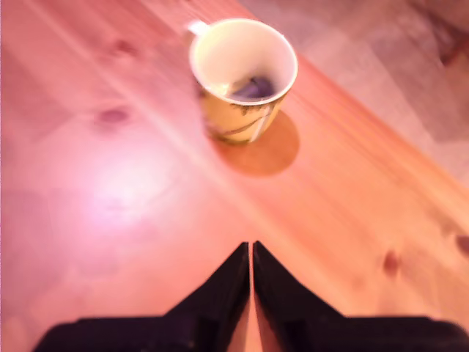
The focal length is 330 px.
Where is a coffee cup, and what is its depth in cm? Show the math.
Location: (243, 70)
Opposite edges: (239, 18), (249, 142)
Apparent size = sqrt((249 - 239)**2 + (142 - 18)**2) = 124 px
True size ~ 10.7 cm
Distance from the camera = focal length * true size / apparent size = 330 * 10.7 / 124 = 28.5 cm
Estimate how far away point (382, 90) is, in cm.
132.4
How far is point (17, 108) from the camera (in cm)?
31.6
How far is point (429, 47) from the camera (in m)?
1.452
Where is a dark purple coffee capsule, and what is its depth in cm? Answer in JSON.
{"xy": [253, 88], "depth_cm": 33.3}
